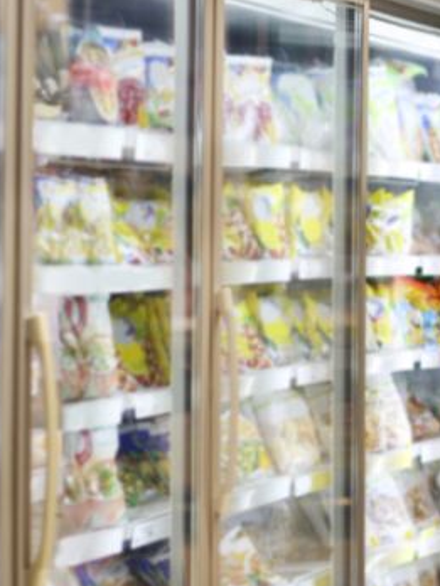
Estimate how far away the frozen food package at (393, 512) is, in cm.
388.3
